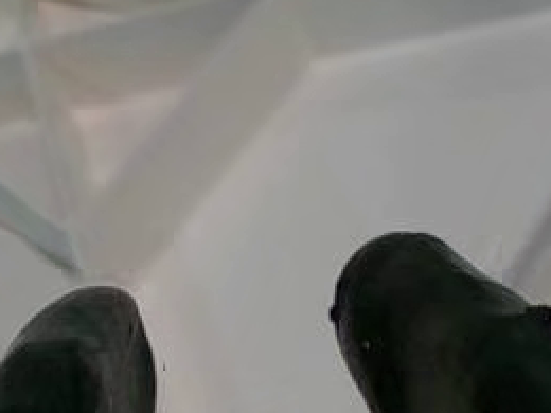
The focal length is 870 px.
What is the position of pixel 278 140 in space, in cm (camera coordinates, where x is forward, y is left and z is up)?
(22.9, 0.0, 1.7)

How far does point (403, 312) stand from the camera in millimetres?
90

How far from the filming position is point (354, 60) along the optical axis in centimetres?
23.6

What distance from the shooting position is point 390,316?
92mm

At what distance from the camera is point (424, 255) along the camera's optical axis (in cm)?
9.5

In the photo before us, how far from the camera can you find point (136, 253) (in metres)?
0.22

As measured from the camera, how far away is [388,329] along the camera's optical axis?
3.65 inches

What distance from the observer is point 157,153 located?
0.754ft

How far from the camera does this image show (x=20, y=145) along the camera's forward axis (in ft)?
0.87

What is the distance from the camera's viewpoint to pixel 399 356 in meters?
0.09

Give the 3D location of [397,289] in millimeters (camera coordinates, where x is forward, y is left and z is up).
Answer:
(93, -13, -9)
